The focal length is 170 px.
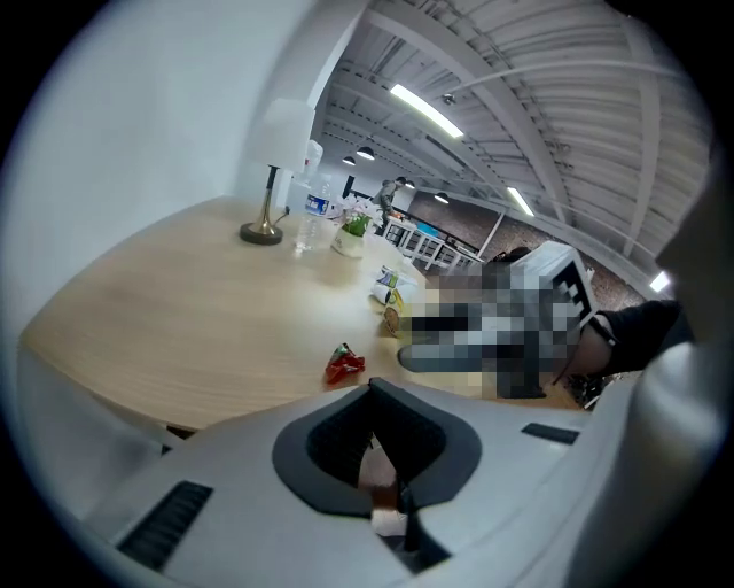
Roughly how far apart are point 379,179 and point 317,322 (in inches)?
240.07

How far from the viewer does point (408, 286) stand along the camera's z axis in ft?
1.338

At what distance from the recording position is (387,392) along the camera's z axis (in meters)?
0.083

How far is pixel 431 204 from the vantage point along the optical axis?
5.445 m

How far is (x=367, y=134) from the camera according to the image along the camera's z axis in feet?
12.532

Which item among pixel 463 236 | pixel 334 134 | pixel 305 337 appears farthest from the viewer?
pixel 463 236

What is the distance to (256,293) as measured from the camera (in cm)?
28.2

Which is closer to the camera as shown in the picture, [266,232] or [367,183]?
[266,232]

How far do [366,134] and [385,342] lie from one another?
5.685 metres

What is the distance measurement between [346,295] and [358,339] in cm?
12.6

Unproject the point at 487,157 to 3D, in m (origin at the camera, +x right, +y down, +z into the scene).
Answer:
(2.690, -3.008, 2.865)

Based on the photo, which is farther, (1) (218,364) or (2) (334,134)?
(2) (334,134)

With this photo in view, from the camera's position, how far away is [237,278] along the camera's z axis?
0.957 ft

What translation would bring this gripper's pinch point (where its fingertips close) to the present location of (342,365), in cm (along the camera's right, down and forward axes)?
(-4.4, 4.7, 10.8)

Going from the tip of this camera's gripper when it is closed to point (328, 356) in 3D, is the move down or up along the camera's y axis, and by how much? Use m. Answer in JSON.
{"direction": "down", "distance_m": 0.044}

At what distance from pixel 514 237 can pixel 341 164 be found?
5632 millimetres

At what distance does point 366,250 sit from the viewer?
0.729 m

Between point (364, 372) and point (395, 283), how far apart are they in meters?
0.311

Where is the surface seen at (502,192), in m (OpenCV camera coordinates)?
(3.704, -2.723, 3.687)

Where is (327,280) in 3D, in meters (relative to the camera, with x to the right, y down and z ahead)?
(-0.102, -0.024, 0.413)

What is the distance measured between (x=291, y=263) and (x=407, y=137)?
5.000 meters

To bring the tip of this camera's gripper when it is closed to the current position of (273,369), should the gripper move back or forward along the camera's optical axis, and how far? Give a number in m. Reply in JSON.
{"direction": "forward", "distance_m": 0.081}

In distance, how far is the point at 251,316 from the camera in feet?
0.789

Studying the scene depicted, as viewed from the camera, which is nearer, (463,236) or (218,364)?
(218,364)

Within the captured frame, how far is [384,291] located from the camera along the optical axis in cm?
40.2

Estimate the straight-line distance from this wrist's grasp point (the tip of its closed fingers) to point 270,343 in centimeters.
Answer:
18.3

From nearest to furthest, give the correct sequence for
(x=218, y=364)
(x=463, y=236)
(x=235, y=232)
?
(x=218, y=364) → (x=235, y=232) → (x=463, y=236)
